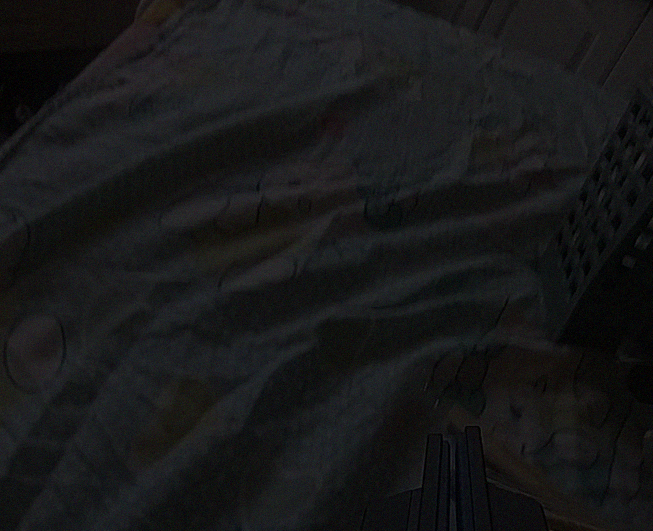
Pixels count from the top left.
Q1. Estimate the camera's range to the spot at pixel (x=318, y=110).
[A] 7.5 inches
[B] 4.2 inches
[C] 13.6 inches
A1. [C]

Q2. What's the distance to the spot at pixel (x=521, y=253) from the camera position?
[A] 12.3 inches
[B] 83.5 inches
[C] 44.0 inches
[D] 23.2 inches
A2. [A]

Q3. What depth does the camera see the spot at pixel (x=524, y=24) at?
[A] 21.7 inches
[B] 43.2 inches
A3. [B]

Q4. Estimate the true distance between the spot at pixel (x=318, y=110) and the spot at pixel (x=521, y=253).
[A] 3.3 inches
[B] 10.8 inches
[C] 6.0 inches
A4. [C]

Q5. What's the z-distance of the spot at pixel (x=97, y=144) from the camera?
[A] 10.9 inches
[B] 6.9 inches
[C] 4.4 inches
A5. [A]

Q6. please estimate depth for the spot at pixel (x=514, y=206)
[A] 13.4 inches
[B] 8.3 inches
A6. [A]

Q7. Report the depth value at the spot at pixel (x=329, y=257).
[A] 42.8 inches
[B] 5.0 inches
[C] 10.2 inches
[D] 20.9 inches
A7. [C]

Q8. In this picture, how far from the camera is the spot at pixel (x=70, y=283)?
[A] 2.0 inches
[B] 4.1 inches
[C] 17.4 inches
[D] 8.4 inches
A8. [D]

